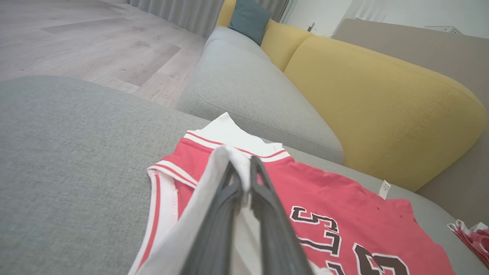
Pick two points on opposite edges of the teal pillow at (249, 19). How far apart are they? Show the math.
Physical span ~ 43.6 cm
Edges: (232, 14), (265, 25)
Apparent span = sqrt((265 - 232)**2 + (25 - 14)**2) = 35 px
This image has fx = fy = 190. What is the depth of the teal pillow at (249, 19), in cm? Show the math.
Depth = focal length * physical span / apparent span = 190 * 43.6 / 35 = 236.7 cm
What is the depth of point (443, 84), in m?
0.501
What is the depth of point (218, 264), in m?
0.053
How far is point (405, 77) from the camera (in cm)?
58.8
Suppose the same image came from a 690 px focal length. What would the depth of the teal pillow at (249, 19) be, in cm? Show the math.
Depth = focal length * physical span / apparent span = 690 * 43.6 / 35 = 859.5 cm
